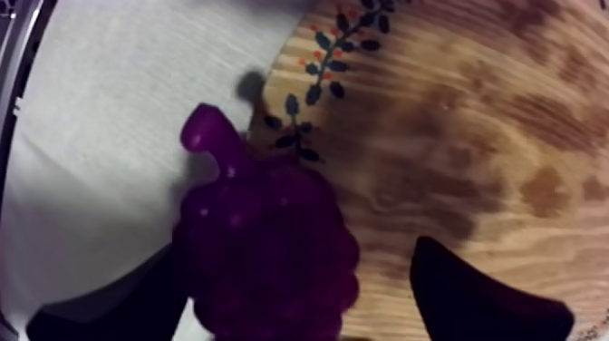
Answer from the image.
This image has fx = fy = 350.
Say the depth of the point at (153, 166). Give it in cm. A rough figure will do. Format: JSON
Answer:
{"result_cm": 15}
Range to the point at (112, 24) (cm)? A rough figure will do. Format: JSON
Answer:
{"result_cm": 13}
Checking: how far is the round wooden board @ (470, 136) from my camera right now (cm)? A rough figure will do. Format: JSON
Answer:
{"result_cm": 15}
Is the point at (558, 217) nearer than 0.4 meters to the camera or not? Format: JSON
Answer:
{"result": true}
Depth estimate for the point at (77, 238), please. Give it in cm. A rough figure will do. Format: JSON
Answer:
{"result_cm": 17}
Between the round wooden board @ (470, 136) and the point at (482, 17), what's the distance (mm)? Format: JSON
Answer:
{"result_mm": 54}
